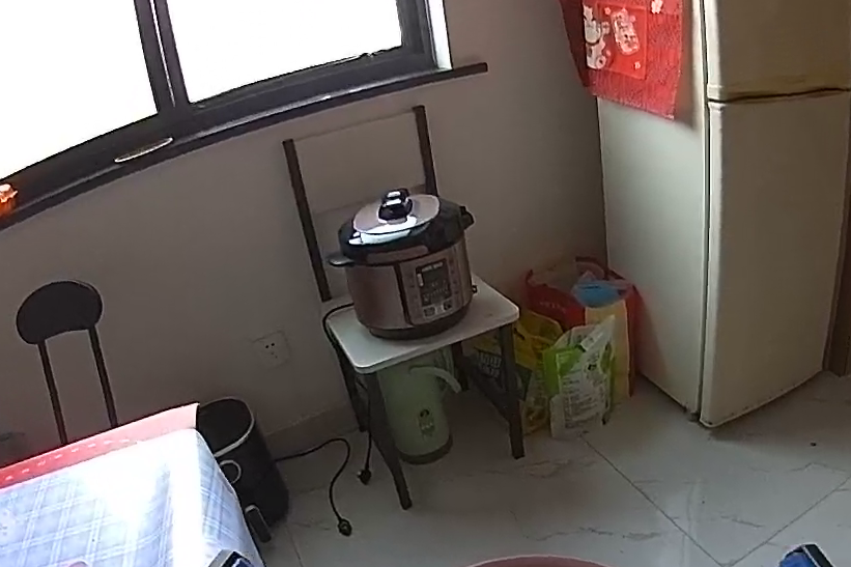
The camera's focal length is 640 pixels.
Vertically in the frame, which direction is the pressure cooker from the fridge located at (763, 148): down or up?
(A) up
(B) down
(B)
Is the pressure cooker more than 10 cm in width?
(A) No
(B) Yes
(B)
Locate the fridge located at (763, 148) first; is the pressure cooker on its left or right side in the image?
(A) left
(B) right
(A)
